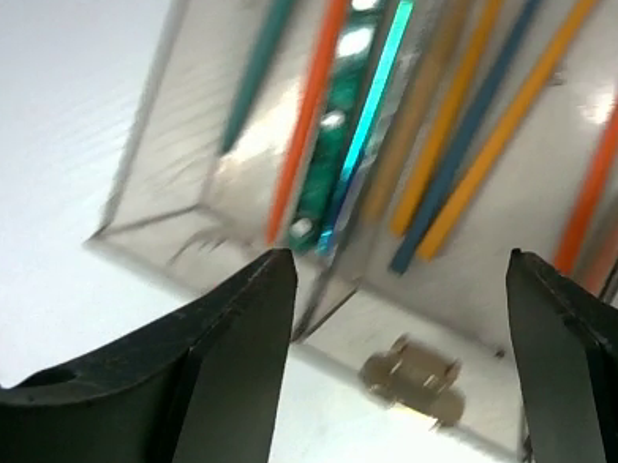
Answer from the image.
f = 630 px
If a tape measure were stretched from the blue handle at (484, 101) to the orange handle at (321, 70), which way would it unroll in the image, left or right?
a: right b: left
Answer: b: left
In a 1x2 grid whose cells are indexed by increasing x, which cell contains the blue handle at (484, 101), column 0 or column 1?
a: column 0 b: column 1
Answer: b: column 1
